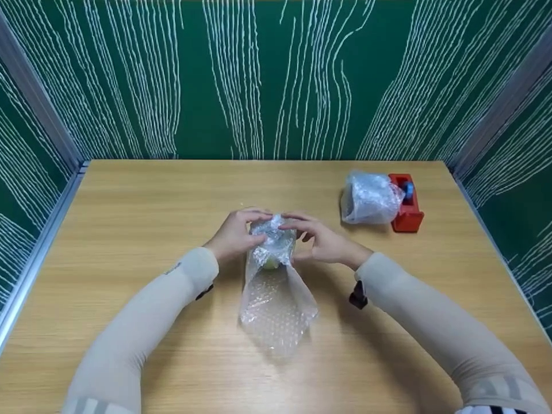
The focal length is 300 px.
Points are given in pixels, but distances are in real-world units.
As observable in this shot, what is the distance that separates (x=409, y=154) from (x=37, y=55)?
1.044m

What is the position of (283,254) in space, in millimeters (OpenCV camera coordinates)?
(13, 92, 594)

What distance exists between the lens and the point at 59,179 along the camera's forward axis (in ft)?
2.869

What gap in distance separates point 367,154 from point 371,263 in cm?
51.7

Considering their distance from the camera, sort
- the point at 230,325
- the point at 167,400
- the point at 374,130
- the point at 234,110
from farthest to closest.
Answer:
the point at 374,130, the point at 234,110, the point at 230,325, the point at 167,400

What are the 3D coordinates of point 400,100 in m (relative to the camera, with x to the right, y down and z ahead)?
(0.327, -0.280, 0.832)

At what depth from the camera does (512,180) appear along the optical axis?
83.4cm

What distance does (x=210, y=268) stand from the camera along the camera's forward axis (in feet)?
1.770

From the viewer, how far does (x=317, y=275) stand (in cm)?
70.0

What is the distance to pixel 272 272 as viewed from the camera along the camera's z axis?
70.7cm

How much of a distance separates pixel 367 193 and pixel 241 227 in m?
0.326

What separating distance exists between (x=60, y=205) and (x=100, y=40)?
46.9cm

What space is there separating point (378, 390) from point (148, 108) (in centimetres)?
83.2

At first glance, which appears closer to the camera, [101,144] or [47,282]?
[47,282]

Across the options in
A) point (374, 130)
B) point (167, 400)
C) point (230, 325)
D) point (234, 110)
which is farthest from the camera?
point (374, 130)

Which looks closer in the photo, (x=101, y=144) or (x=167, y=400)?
(x=167, y=400)

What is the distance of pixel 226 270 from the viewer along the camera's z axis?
70.5cm

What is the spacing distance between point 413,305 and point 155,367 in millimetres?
473

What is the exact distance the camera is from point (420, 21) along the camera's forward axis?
68.0 centimetres

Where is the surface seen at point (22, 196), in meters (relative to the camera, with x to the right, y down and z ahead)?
(-0.631, -0.026, 0.708)

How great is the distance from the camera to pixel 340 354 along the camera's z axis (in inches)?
23.96

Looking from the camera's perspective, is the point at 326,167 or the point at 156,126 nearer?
the point at 156,126

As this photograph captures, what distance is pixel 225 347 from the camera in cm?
59.1
